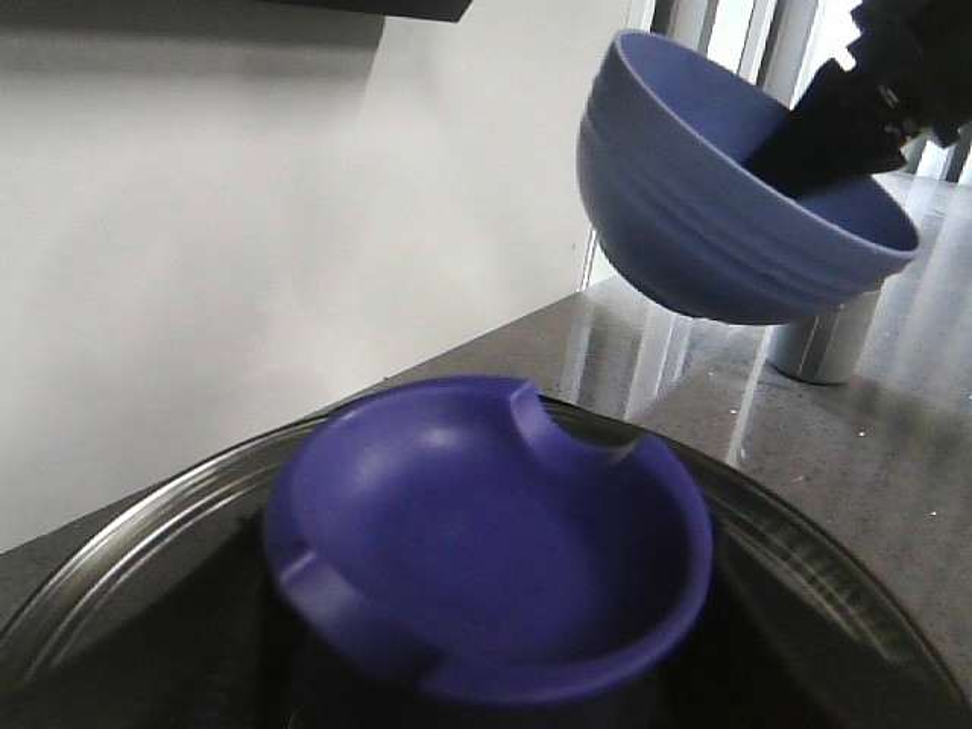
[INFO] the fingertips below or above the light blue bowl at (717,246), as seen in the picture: Below
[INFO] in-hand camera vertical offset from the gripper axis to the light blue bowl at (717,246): Up by 0.01 metres
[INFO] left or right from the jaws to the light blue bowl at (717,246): Right
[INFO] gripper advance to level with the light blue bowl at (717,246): 0.15 metres
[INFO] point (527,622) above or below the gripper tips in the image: Below
